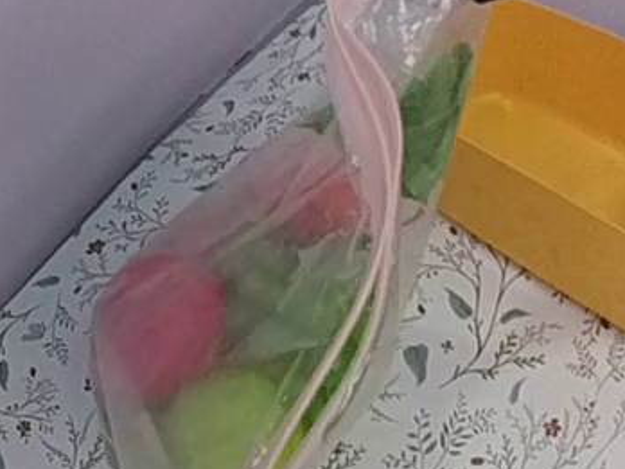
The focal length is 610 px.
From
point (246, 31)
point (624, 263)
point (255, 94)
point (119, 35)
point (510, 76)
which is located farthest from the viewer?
point (246, 31)

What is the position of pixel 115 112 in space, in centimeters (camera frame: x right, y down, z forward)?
(-19.5, -12.6, 58.9)

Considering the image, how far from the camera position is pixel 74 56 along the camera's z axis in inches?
20.35

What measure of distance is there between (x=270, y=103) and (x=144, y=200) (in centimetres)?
17.6

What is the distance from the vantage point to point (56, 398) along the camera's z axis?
0.460 m

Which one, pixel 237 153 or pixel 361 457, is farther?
pixel 237 153

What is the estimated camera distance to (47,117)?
0.515 metres

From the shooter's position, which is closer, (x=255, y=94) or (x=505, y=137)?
(x=505, y=137)

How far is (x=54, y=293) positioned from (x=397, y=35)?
0.439m

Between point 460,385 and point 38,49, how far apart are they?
1.449 ft

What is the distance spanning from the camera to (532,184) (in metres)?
0.400

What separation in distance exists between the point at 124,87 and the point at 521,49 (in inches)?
15.55

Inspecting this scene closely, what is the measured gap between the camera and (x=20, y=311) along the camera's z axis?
51.8cm

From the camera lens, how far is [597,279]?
42.1 cm

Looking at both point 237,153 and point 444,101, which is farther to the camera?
point 237,153

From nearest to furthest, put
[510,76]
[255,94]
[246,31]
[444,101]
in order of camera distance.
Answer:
[444,101], [510,76], [255,94], [246,31]

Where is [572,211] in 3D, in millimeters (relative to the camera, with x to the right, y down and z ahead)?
(174, -18, 389)

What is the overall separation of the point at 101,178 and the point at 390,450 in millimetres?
394

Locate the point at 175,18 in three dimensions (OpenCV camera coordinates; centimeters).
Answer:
(-14.0, -23.2, 61.5)

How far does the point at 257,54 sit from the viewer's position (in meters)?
0.722

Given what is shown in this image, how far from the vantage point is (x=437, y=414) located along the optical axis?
42.4 cm

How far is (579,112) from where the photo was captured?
56.7 cm

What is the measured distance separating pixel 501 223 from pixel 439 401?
0.144m
